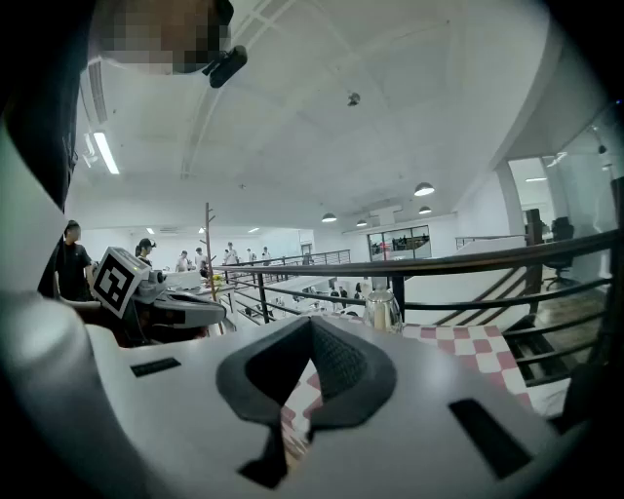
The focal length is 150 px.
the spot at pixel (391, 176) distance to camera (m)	4.00
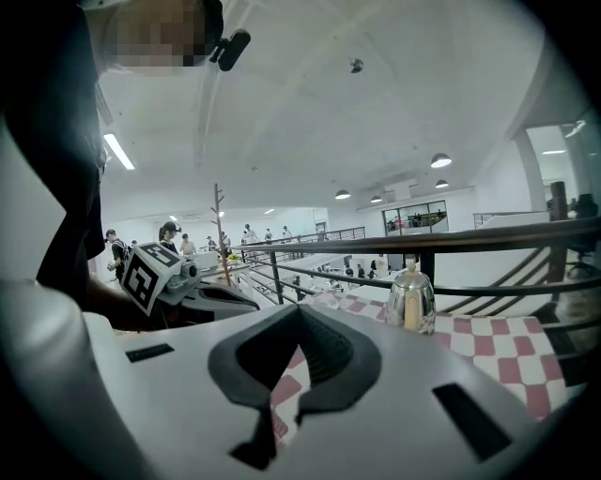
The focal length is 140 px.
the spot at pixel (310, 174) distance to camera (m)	4.65
